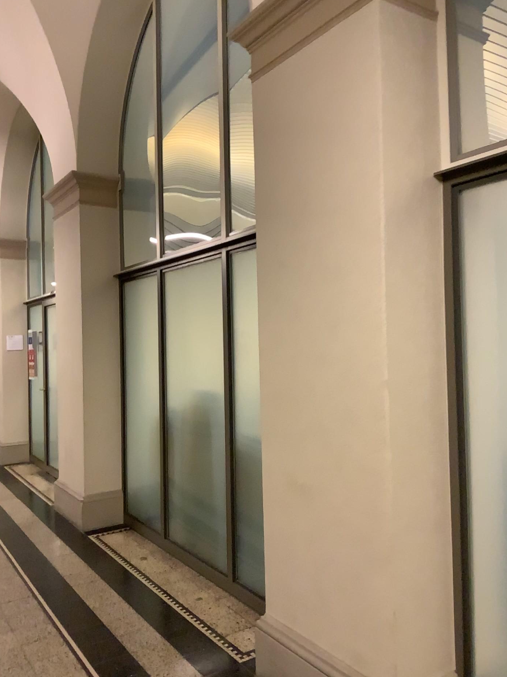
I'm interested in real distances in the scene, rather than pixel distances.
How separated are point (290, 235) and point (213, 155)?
59.8 inches

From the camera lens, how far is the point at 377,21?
2.13 m

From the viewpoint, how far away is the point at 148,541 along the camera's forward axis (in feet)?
15.0

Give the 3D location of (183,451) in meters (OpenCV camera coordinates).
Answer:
(-0.51, 0.82, 4.27)

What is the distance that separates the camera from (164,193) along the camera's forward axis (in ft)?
14.4

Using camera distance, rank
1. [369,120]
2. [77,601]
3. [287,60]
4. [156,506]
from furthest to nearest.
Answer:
[156,506] → [77,601] → [287,60] → [369,120]

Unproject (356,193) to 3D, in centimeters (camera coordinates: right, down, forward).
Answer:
(39, -54, 219)

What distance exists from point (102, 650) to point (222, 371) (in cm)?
164

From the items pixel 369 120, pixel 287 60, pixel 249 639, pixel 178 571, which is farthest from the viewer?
pixel 178 571

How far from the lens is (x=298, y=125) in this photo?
248 centimetres

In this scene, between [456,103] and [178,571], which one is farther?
[178,571]

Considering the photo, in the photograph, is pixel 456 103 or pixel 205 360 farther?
pixel 205 360

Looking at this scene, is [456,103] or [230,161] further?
[230,161]

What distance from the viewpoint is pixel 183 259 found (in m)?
4.16

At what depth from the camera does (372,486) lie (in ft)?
7.12

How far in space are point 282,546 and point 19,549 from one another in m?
2.69

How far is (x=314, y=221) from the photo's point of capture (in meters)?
2.39

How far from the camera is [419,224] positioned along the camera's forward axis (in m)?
2.22

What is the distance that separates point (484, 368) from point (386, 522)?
70 centimetres

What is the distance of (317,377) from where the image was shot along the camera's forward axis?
2.39m

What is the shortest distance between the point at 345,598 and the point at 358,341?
1000 millimetres

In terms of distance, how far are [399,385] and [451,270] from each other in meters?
0.51

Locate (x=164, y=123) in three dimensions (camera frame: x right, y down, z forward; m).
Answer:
(-0.67, -1.63, 4.38)
